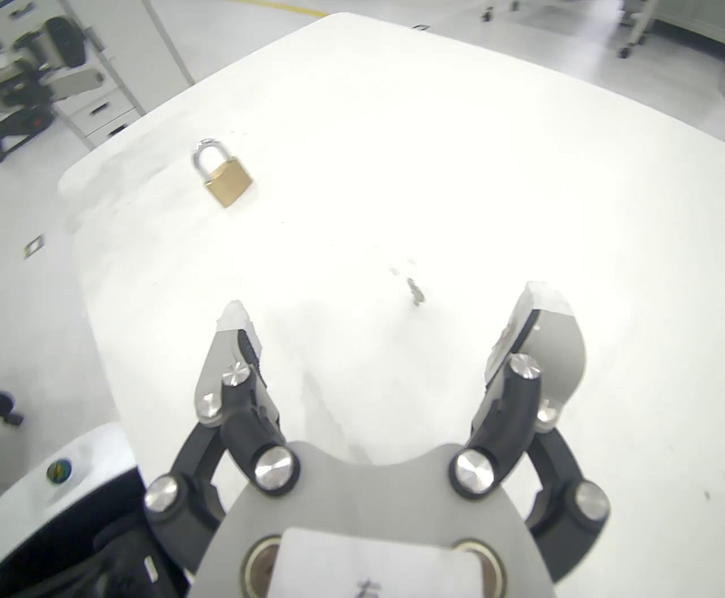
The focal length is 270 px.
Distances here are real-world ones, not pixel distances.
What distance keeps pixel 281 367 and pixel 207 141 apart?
0.746ft

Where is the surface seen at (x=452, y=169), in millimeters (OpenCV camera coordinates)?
(84, -112, 266)

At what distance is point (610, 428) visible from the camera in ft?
0.50

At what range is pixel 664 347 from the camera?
167 millimetres

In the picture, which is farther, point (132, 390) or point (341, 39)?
point (341, 39)

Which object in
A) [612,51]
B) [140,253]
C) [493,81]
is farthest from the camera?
[612,51]

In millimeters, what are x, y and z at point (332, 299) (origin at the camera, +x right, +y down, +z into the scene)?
(-28, 13, 218)

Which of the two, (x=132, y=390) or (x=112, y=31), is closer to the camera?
(x=132, y=390)

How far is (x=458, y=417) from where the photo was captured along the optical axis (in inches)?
6.57

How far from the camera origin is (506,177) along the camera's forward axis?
0.25 m

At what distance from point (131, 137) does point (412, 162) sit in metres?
0.46

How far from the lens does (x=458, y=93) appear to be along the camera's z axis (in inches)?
12.83

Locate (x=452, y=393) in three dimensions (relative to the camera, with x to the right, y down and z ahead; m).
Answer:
(0.054, 0.071, 0.174)

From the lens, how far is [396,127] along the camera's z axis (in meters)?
0.31

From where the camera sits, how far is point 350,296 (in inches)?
8.51

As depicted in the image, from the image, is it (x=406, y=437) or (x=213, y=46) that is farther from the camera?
(x=213, y=46)

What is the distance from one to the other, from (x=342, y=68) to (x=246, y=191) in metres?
0.26

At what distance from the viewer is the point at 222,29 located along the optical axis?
7.213 feet

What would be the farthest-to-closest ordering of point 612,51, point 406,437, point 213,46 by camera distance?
point 213,46 → point 612,51 → point 406,437

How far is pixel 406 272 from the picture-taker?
0.720ft

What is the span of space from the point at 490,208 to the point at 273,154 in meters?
0.25

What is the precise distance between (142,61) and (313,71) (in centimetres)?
156.5

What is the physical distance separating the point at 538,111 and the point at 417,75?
165mm
